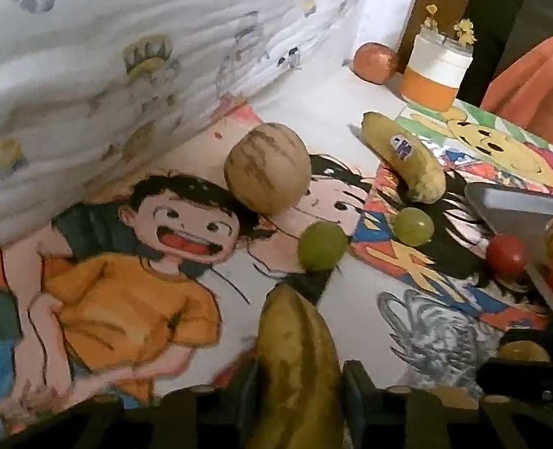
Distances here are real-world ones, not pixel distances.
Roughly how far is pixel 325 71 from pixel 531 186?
292mm

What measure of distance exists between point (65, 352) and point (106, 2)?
13.5 cm

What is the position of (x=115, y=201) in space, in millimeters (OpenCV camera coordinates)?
(-87, -14, 231)

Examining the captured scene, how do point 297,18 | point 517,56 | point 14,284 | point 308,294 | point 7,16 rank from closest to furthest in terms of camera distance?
point 7,16 → point 14,284 → point 308,294 → point 297,18 → point 517,56

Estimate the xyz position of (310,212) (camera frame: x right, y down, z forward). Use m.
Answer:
(0.021, -0.007, 0.282)

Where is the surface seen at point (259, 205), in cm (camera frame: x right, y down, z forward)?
(-0.9, -1.1, 24.9)

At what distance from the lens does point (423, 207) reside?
327 millimetres

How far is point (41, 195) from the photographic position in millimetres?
170

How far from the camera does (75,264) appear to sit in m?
0.188

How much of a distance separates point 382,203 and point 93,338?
0.222m

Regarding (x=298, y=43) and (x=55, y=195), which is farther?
(x=298, y=43)

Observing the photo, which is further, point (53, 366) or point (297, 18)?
point (297, 18)

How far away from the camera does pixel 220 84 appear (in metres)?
0.278

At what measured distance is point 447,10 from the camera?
57.6cm

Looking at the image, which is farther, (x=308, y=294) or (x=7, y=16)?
(x=308, y=294)

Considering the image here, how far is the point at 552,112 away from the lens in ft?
2.465

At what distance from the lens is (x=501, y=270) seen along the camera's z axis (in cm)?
26.7

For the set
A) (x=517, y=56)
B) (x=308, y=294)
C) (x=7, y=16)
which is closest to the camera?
(x=7, y=16)

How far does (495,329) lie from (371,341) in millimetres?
87

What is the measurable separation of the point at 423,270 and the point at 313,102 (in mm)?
264

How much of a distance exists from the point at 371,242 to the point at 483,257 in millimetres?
93

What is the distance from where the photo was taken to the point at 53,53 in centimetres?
13.8

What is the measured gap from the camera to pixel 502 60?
0.756 metres
